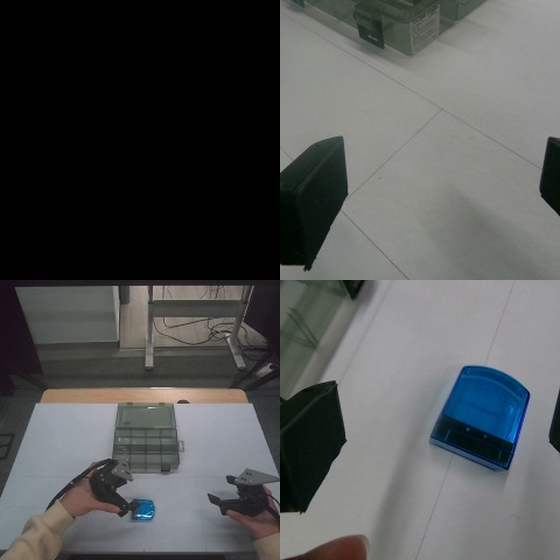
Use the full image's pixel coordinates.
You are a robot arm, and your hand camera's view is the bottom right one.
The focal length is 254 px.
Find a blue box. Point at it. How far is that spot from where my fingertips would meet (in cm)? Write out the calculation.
Where the fingertips would meet: pixel (441, 409), depth ~ 10.8 cm
Blue box: pixel (483, 419), depth ~ 15.8 cm
Ahead = object depth - fingertip depth = 15.8 - 10.8 = 5.0 cm
Right of the fingertips ~ 2.8 cm
Down from the fingertips ~ 0.4 cm
Straight-line distance = sqrt(ahead**2 + right**2 + down**2) = sqrt(5.0**2 + 2.8**2 + 0.4**2) = 5.7 cm
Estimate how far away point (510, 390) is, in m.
0.17
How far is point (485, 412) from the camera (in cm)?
15.9
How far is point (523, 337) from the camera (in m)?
0.20
